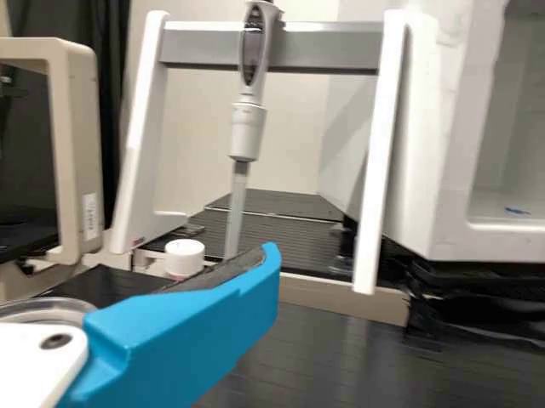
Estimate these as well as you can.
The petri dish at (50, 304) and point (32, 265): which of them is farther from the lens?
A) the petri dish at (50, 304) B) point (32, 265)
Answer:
B
